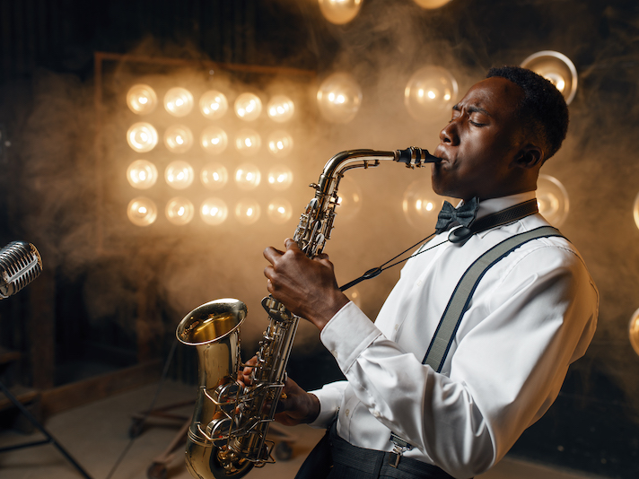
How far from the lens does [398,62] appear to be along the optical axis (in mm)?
3582

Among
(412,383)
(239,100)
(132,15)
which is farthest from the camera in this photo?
(132,15)

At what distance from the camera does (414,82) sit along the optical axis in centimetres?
334

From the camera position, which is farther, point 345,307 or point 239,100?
point 239,100

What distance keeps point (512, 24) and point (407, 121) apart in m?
0.93

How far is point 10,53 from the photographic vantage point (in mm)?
3974

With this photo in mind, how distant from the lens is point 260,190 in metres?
3.78

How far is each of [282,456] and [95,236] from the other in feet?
7.53

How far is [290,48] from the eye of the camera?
3.99 metres

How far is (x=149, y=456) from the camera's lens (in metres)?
3.43

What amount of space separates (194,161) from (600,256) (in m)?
2.91

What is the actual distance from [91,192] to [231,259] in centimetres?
132

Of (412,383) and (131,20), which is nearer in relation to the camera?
(412,383)

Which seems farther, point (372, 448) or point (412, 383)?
point (372, 448)

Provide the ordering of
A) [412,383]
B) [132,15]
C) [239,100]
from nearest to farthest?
[412,383], [239,100], [132,15]

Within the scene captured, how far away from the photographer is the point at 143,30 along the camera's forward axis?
4.31 meters

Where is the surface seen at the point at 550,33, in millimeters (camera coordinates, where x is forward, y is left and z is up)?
(3088, -1506, 1342)

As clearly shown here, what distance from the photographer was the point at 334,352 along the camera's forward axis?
115 cm

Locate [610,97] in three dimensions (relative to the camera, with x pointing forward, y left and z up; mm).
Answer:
(2990, -1842, 899)

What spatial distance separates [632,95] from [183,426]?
3.88m

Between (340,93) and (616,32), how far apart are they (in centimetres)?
185

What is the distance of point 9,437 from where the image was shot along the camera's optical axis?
11.8ft

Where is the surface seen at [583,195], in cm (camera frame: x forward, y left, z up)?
(309, -173, 29)
